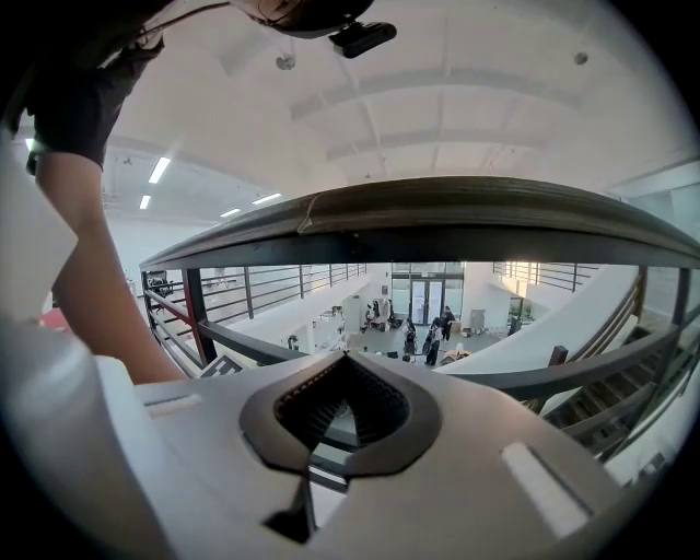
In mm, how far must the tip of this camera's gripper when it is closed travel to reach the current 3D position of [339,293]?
3885

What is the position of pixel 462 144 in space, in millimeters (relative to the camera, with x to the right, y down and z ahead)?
(2136, -2560, 2338)

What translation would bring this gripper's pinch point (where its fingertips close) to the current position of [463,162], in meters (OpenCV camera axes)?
(2.690, -2.814, 2.964)

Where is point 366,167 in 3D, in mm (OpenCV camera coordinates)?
(373, -2771, 3761)

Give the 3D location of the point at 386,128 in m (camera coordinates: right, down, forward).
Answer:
(0.643, -2.777, 2.446)

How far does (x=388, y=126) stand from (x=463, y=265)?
5722 mm

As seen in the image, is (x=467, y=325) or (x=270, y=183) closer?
(x=270, y=183)

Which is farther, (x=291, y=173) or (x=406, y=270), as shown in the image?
(x=406, y=270)

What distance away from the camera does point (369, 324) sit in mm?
6917

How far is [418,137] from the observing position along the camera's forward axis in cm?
251.0

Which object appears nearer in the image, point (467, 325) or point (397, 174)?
point (397, 174)

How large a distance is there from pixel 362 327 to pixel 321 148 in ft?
21.568

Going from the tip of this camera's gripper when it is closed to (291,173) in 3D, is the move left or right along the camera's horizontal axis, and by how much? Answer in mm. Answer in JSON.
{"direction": "left", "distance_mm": 1001}

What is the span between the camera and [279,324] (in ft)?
6.640

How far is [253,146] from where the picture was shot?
5.219ft

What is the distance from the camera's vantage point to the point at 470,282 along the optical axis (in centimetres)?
582.3

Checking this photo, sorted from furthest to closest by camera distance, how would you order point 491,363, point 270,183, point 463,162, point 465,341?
1. point 465,341
2. point 463,162
3. point 270,183
4. point 491,363

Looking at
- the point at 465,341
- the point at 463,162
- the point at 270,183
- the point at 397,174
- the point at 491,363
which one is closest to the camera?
the point at 491,363

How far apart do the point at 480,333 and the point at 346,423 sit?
6260 millimetres

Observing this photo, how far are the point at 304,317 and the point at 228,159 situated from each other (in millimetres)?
2413

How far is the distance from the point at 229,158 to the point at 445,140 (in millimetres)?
3537

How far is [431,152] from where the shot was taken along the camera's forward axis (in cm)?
295.4

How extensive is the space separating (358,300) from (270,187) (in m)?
5.729

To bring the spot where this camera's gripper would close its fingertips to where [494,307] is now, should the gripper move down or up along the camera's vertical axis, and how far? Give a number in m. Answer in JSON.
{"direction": "down", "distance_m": 1.261}

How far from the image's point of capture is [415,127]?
2.333 m

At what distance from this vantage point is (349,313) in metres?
7.201

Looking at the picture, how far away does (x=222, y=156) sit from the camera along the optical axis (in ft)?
4.141
